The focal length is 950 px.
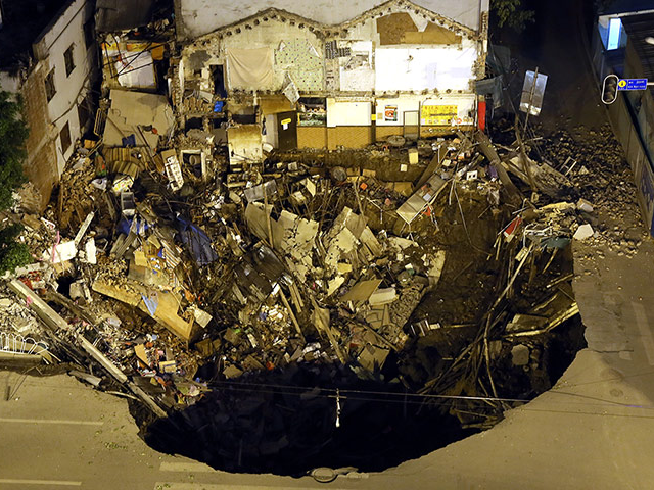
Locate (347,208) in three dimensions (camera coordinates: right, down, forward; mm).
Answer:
(635, -1100, 28812)

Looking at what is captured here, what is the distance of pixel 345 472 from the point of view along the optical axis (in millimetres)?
23469

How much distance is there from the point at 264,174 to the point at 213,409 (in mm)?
7992

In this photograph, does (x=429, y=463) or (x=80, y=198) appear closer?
(x=429, y=463)

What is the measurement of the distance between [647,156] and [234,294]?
1316 centimetres

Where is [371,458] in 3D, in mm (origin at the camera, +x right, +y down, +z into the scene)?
(1160, 5587, 24796)

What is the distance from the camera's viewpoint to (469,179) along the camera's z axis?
29701 millimetres

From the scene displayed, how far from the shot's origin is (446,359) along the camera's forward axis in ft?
88.4

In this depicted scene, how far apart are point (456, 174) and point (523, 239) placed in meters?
3.18

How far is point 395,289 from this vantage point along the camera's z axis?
28.4 meters

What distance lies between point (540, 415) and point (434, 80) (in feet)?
38.9

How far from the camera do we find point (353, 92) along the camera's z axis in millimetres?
30828

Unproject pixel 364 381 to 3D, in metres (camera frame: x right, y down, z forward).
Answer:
(1.06, 3.89, 27.08)

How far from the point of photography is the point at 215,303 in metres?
27.9

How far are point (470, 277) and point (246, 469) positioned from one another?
29.1ft

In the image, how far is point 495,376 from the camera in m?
26.2

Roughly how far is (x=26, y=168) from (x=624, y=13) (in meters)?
21.0

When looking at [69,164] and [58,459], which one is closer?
[58,459]

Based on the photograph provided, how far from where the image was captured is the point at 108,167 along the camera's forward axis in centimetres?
2975

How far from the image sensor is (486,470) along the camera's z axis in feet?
75.7

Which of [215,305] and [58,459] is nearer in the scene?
[58,459]
